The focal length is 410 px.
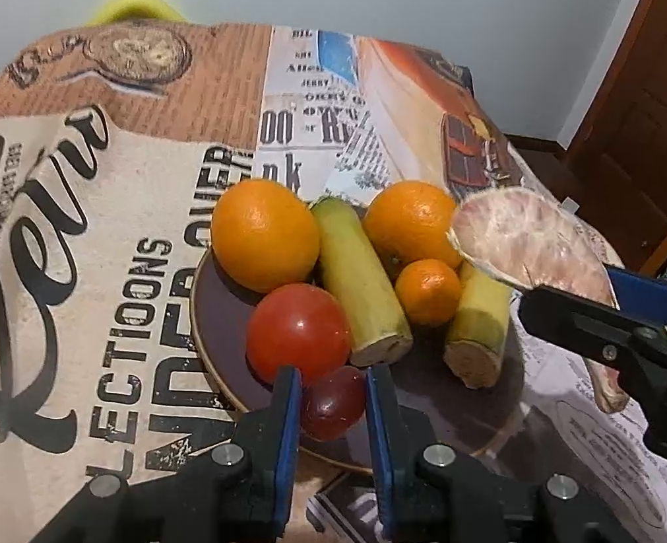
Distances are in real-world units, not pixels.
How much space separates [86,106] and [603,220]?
218.1 cm

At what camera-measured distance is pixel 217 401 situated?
0.180 m

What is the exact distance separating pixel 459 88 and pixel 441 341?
0.407 meters

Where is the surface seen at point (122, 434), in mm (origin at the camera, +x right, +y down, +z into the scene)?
(-96, 74, 156)

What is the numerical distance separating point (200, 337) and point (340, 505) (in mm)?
100

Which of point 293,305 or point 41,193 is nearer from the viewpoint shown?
point 293,305

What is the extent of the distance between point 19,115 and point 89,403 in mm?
285

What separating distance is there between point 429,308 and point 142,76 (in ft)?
1.162

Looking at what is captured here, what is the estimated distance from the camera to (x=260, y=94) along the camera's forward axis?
0.398 metres

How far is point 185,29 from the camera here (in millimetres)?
426

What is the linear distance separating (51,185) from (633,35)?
7.460 feet

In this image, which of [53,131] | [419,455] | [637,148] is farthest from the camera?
[637,148]

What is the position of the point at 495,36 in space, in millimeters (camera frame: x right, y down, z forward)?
(652, -955, 1353)

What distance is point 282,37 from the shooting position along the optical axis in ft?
1.570

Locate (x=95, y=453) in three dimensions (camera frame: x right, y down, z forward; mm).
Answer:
(-108, 82, 147)

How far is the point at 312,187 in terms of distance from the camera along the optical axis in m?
0.316

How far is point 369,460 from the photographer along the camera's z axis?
0.158 metres

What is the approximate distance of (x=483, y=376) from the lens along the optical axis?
0.205 metres

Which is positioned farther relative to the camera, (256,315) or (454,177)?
(454,177)

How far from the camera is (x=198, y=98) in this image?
1.195ft

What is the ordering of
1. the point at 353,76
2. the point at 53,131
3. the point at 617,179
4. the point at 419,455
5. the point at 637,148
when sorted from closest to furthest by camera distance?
the point at 419,455, the point at 53,131, the point at 353,76, the point at 637,148, the point at 617,179

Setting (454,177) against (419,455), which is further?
(454,177)

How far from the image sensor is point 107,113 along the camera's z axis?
0.955 feet
